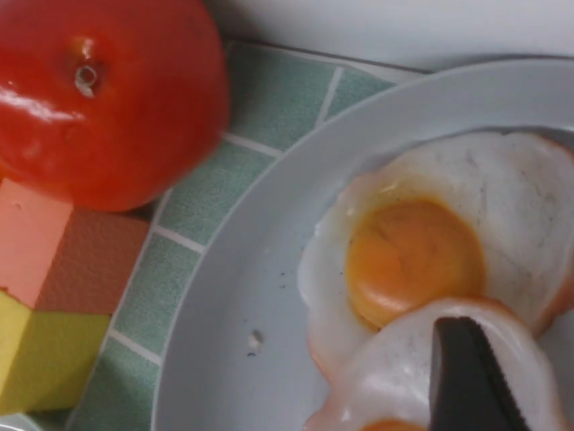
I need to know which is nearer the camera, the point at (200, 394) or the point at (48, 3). point at (48, 3)
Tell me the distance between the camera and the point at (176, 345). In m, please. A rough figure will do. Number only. 0.19
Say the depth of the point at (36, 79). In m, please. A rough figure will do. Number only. 0.16
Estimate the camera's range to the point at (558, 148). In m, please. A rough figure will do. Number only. 0.16
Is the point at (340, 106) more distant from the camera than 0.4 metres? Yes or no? no
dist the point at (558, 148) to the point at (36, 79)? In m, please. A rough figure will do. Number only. 0.14
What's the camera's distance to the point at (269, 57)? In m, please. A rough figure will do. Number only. 0.22
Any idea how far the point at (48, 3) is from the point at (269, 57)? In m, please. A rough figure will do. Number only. 0.08
